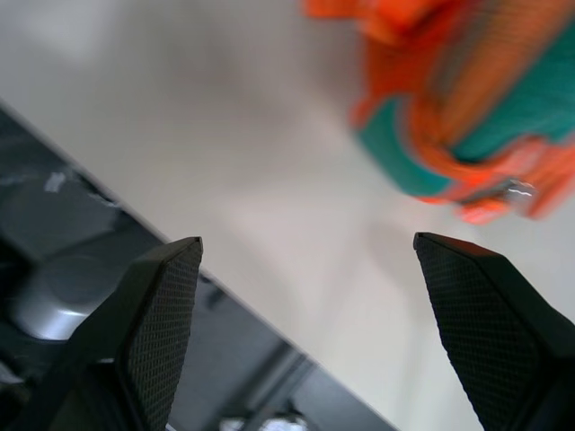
**Question:** Work out how far the surface at (172, 294) is from the camera's viewpoint. Roughly is fine.
**Answer:** Approx. 80 mm

**Question:** From where this photo was taken, how far away is the surface at (168, 397)? Roughly is fine.
**Answer:** Approx. 75 mm

**Question:** Depth estimate for the surface at (157, 386), please. Roughly is fine.
**Answer:** Approx. 69 mm

